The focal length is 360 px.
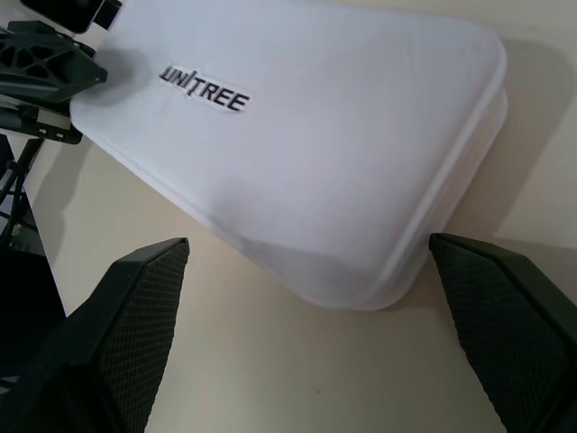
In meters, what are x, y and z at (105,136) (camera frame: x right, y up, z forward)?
(-0.082, 0.037, 0.163)

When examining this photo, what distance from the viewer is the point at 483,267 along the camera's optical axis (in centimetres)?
7.4

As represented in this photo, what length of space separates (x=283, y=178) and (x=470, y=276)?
0.056 meters

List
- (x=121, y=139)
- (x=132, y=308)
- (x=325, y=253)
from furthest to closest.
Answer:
(x=121, y=139) → (x=325, y=253) → (x=132, y=308)

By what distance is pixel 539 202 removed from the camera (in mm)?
95

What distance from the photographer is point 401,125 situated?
0.092 m

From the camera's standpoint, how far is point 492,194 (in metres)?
0.101

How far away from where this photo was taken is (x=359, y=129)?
0.320 feet

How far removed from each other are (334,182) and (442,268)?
35 mm

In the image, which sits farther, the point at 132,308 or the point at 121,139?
the point at 121,139

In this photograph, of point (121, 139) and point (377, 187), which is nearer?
point (377, 187)

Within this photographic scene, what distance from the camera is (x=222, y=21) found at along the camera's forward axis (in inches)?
5.75

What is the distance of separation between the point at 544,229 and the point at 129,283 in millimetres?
102

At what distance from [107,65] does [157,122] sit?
0.063 m

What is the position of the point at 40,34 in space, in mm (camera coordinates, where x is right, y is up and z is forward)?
(-105, 78, 152)

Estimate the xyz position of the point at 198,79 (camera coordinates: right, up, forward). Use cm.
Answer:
(-3.4, 5.4, 14.1)

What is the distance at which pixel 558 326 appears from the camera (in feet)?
0.189

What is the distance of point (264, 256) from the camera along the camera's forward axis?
4.08 inches

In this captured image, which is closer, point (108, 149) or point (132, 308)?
point (132, 308)

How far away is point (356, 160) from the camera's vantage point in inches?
3.73

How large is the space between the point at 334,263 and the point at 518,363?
43 mm

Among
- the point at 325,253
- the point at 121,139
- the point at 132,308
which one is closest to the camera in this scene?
the point at 132,308

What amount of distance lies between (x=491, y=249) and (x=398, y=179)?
2.6 cm
